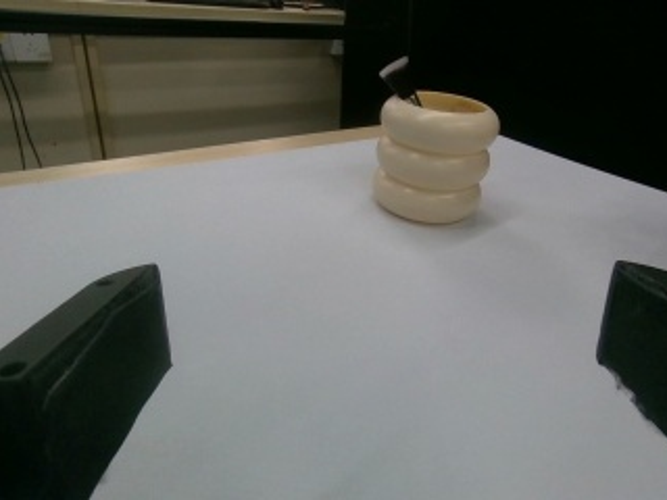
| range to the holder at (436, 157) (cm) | 37.0 |
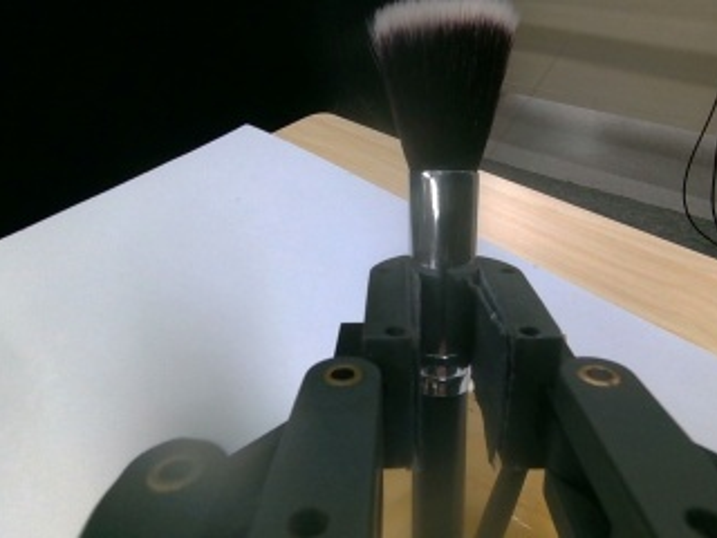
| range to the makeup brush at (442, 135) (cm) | 8.2 |
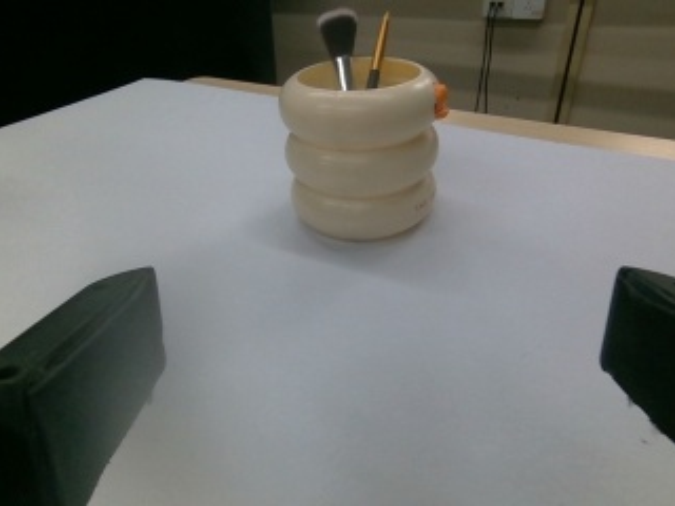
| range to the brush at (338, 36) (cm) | 30.0 |
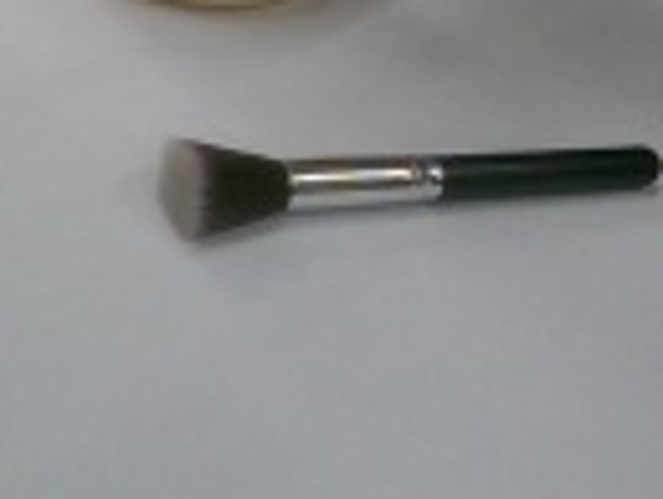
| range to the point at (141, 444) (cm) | 22.8 |
